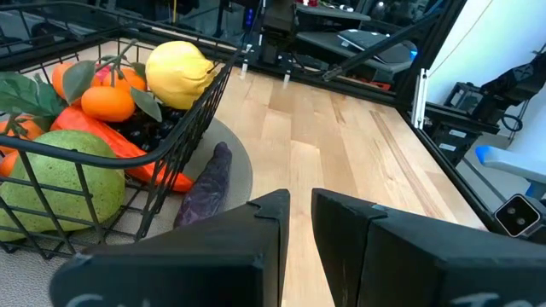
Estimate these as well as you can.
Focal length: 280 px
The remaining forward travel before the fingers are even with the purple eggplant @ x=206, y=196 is 13 cm.
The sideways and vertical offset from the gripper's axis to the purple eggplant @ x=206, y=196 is 7 cm left and 7 cm down.
